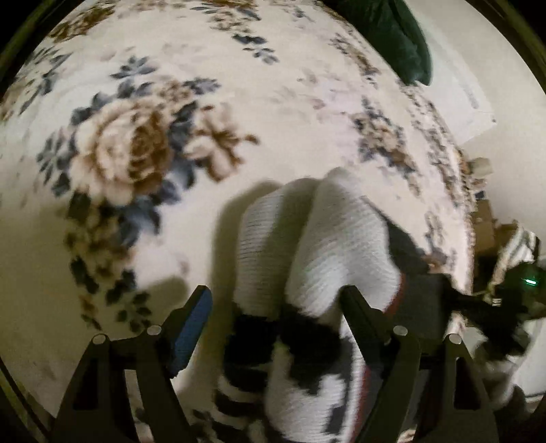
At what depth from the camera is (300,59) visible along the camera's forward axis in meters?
0.280

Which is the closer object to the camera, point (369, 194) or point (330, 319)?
point (330, 319)

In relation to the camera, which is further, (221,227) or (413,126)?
(413,126)

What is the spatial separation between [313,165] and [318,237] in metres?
0.139

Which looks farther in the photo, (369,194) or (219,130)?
(369,194)

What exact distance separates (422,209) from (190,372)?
461mm

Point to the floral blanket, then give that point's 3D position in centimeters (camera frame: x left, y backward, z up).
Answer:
(170, 102), at (10.7, -16.8, 13.3)

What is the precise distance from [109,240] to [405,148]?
530 millimetres

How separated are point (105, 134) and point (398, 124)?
554mm

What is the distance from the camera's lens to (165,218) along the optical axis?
0.152 meters

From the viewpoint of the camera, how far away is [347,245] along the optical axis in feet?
0.368

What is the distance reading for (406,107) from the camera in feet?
1.587

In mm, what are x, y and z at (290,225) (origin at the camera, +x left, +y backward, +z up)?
(-11, -142, 3)

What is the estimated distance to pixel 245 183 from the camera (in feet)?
0.619

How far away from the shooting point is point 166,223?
15.1cm

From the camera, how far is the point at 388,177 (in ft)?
0.999

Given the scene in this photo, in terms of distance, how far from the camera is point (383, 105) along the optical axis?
381 millimetres

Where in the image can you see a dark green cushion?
(392, 30)

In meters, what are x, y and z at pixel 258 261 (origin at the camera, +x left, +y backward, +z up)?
(0.010, -0.136, -0.020)
